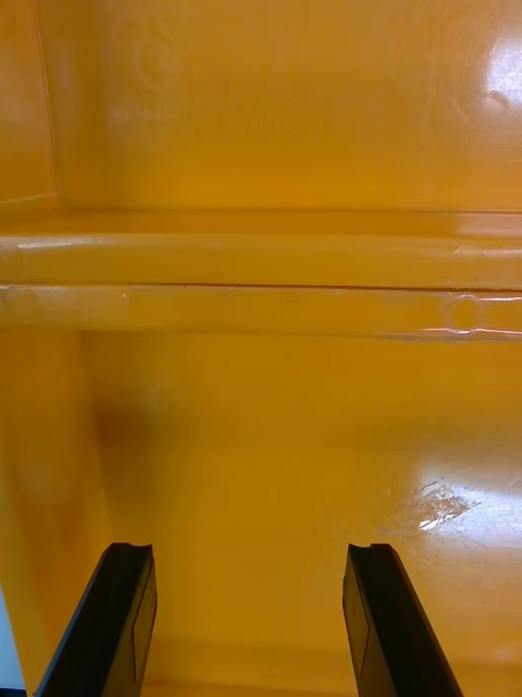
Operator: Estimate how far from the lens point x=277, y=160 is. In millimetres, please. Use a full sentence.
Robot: In camera coordinates, point x=277, y=160 has a depth of 177mm.
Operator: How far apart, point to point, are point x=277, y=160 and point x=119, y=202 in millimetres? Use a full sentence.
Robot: The real-world distance between point x=277, y=160 and point x=119, y=202 is approximately 71mm.
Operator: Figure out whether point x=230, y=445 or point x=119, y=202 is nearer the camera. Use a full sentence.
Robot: Looking at point x=119, y=202 and point x=230, y=445, what sits nearer the lens is point x=119, y=202.
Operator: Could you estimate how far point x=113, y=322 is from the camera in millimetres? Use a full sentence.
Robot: The depth of point x=113, y=322 is 136mm.
